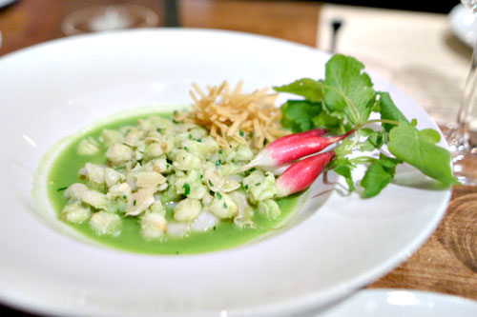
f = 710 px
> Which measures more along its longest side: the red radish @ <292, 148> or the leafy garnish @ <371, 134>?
The leafy garnish wins.
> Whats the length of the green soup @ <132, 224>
About 120 mm.
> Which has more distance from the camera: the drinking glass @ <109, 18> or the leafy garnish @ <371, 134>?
I'd go with the drinking glass.
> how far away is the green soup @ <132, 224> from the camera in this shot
About 370 mm from the camera.
